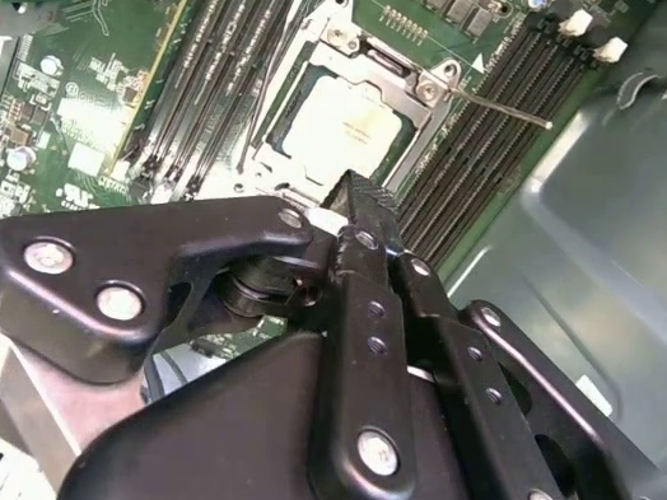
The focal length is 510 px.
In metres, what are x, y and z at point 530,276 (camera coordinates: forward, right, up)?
(0.221, 0.085, -0.012)

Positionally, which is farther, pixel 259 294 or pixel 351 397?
pixel 259 294

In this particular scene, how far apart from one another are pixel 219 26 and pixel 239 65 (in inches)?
0.69

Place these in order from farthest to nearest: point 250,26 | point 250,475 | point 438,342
point 250,26
point 438,342
point 250,475

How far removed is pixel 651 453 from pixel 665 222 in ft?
0.255

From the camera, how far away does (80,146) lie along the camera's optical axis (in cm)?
22.6

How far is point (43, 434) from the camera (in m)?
0.066

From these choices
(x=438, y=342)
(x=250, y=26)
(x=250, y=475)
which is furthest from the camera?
(x=250, y=26)

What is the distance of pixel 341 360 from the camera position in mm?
79

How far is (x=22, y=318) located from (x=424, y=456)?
0.061 m

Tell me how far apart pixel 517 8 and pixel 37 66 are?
20.7 centimetres

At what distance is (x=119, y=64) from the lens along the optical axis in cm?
21.1

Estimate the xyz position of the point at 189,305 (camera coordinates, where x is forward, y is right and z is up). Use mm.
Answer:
(100, -29, -11)

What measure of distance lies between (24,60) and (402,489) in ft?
0.749

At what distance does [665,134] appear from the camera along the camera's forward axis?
190 mm

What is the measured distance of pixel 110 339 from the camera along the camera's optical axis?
0.066m

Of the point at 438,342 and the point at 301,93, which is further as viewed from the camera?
the point at 301,93

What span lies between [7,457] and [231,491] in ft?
0.806

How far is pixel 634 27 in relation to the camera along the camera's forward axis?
0.220 metres

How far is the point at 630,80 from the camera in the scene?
0.694 ft

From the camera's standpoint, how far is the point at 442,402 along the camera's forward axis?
91mm

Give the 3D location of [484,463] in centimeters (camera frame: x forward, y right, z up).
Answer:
(7.5, 2.2, -3.1)
